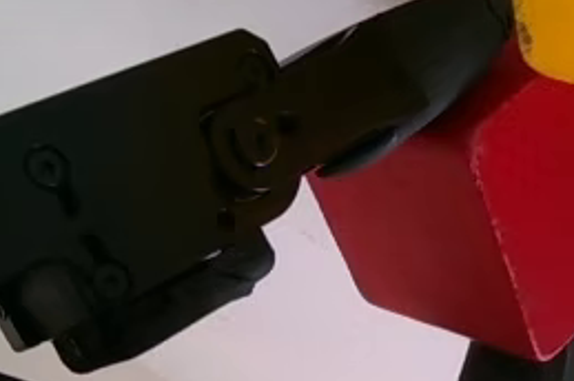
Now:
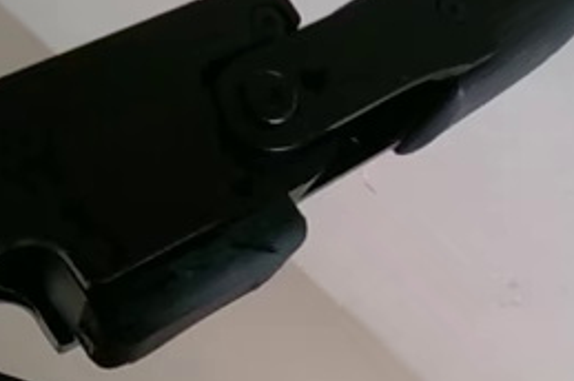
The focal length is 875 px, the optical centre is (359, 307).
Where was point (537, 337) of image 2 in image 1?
[260, 364]
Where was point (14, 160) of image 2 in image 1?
on the gripper
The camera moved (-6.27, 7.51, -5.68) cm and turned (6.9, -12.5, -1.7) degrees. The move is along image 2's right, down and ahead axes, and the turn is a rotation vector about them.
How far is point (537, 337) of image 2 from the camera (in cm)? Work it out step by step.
Match in image 1: (260, 364)
Lens distortion: small
Without the rotation = (260, 364) rotated by (-6.9, 12.5, 1.7) degrees = (449, 471)
Shift in y = 471 − 337 = 134 px
Pixels from centre = 471 − 307 = 164 px
Depth = (focal length × move down − pixels from centre × move ahead) ÷ shift = (875 × 7.51 − 164 × (-5.68)) ÷ 134 = (6571.25 − (-931.52)) ÷ 134 = 7502.77 ÷ 134 = 56.0 cm
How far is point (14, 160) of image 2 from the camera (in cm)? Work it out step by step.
Match in image 1: it moves with the camera, so can't triangulate
Depth ≈ 7.8 cm
